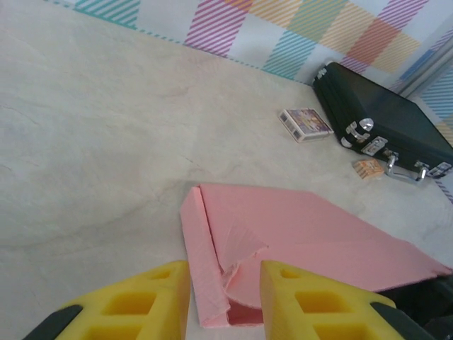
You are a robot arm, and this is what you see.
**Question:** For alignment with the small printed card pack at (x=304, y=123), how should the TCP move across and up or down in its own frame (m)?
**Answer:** Move 0.135 metres to the right and 0.057 metres down.

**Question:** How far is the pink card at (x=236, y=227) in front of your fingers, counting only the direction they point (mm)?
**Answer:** About 87 millimetres.

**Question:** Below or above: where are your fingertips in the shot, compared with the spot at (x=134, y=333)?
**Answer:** The fingertips appear above the spot at (x=134, y=333) in the shot.

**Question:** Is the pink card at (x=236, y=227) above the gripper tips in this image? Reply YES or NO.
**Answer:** YES.

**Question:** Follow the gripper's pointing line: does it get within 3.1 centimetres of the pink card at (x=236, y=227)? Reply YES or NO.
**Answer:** NO

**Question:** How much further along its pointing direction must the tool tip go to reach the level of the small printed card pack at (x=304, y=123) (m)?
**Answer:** 0.374 metres.

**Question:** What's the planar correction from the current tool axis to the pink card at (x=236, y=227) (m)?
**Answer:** The sideways and vertical offset from the gripper's axis to the pink card at (x=236, y=227) is 0.009 metres to the right and 0.046 metres down.

